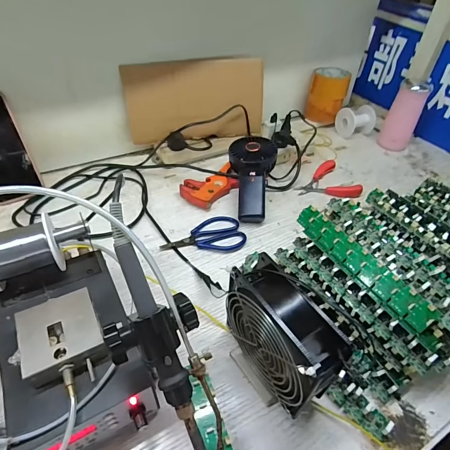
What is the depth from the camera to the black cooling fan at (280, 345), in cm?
31.3
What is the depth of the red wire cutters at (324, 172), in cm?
61.5
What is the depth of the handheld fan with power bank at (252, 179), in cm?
56.4
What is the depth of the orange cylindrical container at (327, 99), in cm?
77.5
